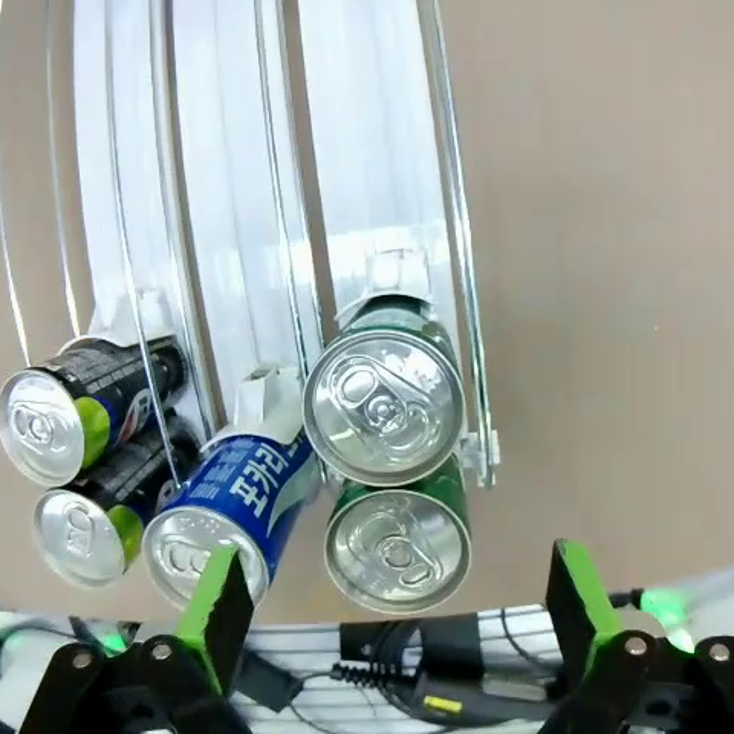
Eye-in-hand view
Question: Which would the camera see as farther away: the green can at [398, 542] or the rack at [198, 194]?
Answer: the rack

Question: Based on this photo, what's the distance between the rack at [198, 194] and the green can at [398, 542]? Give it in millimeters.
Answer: 221 millimeters

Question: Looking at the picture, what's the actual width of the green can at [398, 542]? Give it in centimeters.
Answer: 5.0 centimeters

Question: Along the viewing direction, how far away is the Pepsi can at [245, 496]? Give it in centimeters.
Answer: 20.2 centimeters

